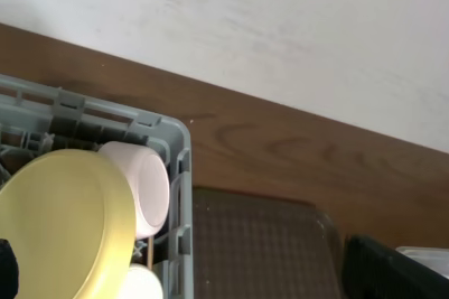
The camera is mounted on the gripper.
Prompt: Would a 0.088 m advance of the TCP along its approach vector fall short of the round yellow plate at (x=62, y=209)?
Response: yep

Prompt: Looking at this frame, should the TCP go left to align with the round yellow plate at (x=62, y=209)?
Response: yep

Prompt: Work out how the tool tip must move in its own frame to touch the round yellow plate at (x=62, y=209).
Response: left by 0.099 m, down by 0.134 m, forward by 0.184 m

